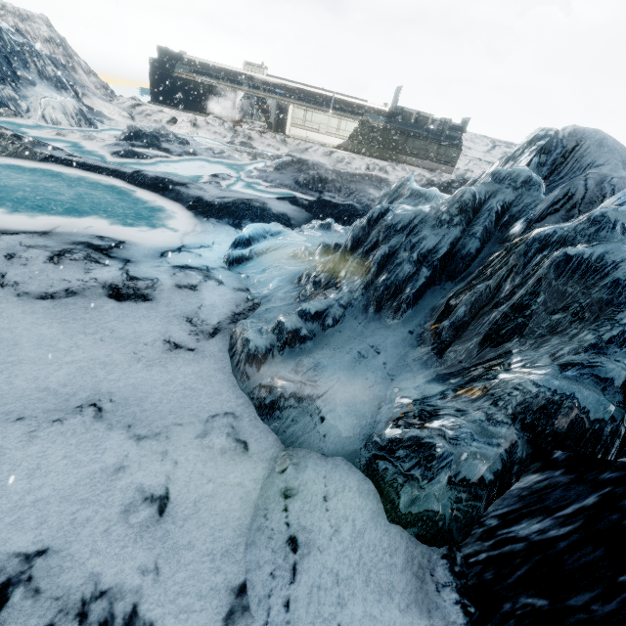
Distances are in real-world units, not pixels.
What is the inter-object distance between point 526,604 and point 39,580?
4521 millimetres

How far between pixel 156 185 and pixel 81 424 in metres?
12.4

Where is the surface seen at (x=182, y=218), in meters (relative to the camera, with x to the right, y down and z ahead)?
(-5.06, -3.66, 12.12)

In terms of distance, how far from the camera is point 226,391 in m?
5.61

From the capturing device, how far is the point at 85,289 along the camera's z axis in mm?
6879

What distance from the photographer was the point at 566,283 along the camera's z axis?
3508 millimetres

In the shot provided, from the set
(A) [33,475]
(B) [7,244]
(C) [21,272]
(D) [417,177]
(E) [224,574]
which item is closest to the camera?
(E) [224,574]

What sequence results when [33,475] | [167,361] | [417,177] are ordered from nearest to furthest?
[33,475] → [167,361] → [417,177]

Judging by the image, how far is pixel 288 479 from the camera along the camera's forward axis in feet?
14.1

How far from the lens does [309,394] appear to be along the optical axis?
192 inches

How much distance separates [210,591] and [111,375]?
367 centimetres

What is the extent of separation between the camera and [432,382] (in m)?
4.25

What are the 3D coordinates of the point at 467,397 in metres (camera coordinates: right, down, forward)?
(1.80, 0.99, 3.65)

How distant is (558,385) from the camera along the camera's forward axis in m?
3.02

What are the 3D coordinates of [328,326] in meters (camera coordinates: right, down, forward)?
(0.27, 0.24, 5.60)

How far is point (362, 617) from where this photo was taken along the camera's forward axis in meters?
3.16

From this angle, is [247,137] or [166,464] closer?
[166,464]

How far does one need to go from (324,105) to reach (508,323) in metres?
43.8

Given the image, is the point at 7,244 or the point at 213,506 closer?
the point at 213,506

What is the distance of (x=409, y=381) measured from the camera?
14.8ft

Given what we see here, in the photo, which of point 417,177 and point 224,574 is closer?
point 224,574

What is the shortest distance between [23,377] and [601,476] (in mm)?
7335

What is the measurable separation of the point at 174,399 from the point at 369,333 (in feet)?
11.4
